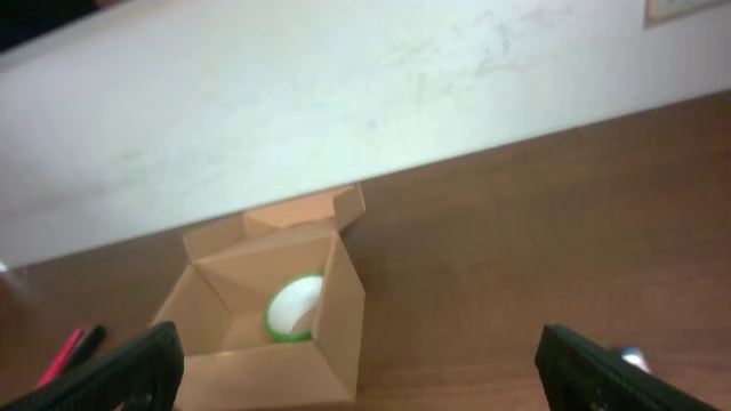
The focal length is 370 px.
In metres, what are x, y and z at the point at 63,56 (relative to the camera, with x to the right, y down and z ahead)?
(-0.483, -0.239, 0.593)

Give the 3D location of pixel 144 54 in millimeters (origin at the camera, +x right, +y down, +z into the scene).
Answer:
(-346, -238, 583)

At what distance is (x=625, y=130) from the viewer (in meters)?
0.553

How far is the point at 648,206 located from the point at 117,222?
938 millimetres

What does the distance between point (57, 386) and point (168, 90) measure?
656 millimetres

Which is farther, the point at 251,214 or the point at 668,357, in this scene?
the point at 251,214

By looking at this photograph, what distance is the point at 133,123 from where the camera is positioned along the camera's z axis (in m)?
0.655

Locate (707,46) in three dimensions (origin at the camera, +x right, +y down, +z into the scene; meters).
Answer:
(0.496, -0.227, 0.529)

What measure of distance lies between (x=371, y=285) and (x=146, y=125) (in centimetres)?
50.1

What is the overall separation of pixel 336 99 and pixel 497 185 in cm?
28.8

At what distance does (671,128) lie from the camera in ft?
1.723

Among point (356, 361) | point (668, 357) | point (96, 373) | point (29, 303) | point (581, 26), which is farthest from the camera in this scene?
point (29, 303)

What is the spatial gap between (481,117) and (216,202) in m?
0.529

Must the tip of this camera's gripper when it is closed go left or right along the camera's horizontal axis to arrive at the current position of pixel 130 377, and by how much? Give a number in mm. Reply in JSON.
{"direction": "left", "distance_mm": 46}

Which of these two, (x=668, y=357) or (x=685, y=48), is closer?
(x=668, y=357)

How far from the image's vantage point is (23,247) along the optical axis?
85.9 centimetres

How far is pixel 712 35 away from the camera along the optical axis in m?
0.521

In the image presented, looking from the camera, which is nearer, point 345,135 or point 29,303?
point 345,135

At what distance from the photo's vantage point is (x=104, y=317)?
591 millimetres

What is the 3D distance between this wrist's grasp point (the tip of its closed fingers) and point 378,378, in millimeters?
302

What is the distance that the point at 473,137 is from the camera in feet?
2.077

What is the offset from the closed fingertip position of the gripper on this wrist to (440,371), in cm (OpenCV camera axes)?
(7.4, 12.4, 25.5)

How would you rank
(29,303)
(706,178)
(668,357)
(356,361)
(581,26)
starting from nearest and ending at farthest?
(668,357) < (356,361) < (706,178) < (581,26) < (29,303)

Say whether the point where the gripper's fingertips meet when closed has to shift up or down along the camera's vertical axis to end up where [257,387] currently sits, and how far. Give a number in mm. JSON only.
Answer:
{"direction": "down", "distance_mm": 137}

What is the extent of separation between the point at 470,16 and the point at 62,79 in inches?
26.18

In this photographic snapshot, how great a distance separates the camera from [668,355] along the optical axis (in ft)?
0.985

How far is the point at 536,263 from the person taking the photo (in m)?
0.414
